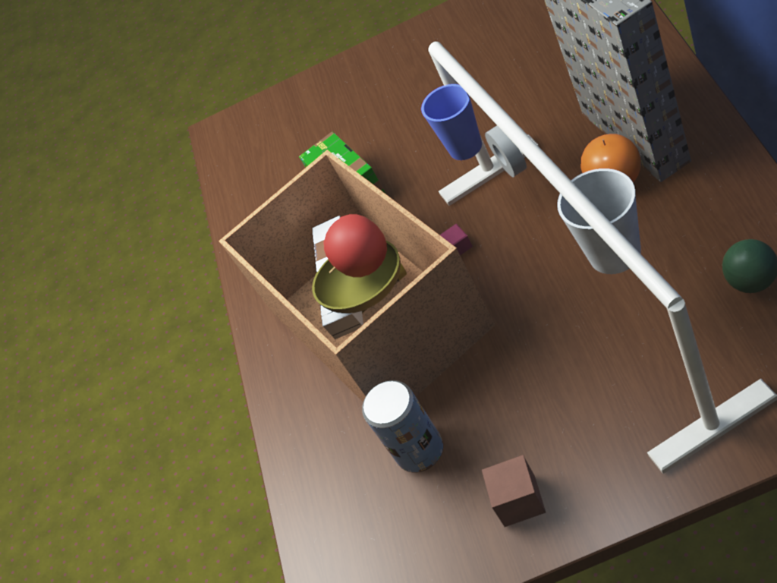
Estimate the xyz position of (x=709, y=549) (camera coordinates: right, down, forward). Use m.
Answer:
(0.531, 0.427, 1.929)

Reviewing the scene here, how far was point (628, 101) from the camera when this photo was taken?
1.532 m

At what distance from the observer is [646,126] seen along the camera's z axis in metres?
1.536

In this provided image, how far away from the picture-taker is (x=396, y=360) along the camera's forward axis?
149.0 cm

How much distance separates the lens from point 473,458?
1.462 m

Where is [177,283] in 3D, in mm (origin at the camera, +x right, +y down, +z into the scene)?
(-504, -19, 2785)

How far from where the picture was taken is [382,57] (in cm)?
200.6

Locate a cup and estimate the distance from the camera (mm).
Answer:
[453,121], 1544 mm

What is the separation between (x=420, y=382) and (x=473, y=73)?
599 mm

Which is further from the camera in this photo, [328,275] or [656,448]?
[328,275]

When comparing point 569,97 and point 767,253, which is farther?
point 569,97

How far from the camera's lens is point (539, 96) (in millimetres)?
1808

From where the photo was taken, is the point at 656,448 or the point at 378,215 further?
the point at 378,215

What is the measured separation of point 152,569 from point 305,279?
0.876m

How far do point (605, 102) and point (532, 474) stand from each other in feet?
1.788

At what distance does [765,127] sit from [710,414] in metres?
0.858

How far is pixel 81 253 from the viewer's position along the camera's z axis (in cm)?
298.3

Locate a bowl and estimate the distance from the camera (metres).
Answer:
(356, 289), 1.556 metres

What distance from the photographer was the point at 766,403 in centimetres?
135.3
